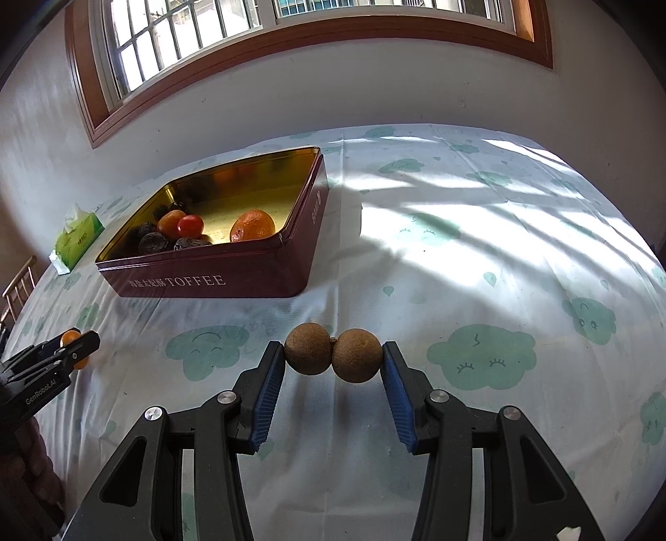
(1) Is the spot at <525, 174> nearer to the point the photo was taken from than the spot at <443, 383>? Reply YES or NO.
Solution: NO
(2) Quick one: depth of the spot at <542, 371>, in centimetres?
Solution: approximately 10.7 cm
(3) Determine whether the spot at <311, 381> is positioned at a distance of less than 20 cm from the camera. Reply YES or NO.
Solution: YES
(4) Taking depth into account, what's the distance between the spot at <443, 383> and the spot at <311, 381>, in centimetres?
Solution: approximately 7.2 cm
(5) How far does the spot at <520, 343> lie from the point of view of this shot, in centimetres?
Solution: approximately 12.3 cm
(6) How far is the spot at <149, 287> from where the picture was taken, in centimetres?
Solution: approximately 19.2 cm
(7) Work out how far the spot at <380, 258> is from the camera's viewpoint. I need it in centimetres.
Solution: approximately 19.0 cm
